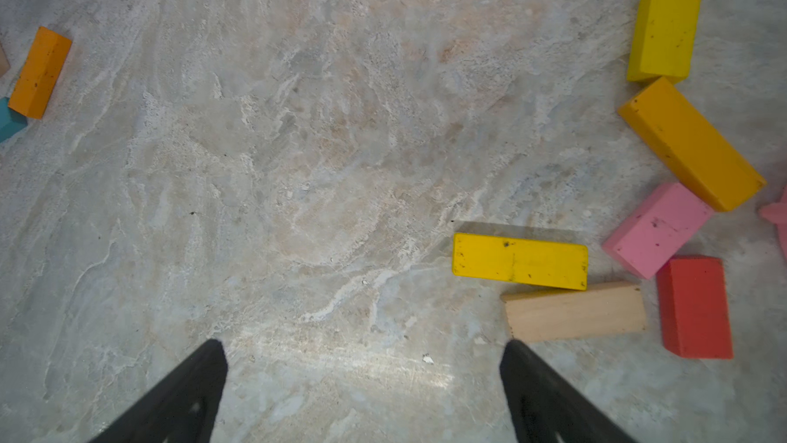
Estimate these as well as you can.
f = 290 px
**The dark yellow block seen at column 49, row 48 won't move. To reach it, does the bare pale wood block seen at column 547, row 315 go up or down in the image?**
up

**Tell me if the dark yellow block seen at column 49, row 48 is on the left or right side of the fingertips as seen in the image.**
left

**Someone wants to drag the dark yellow block seen at column 49, row 48 to the bare pale wood block seen at column 547, row 315. Do they drag it right or left in the picture?**
right

**Would the fingertips undershoot the level of the bare pale wood block seen at column 547, row 315 were the gripper moved 200 millimetres forward along its axis?**
no

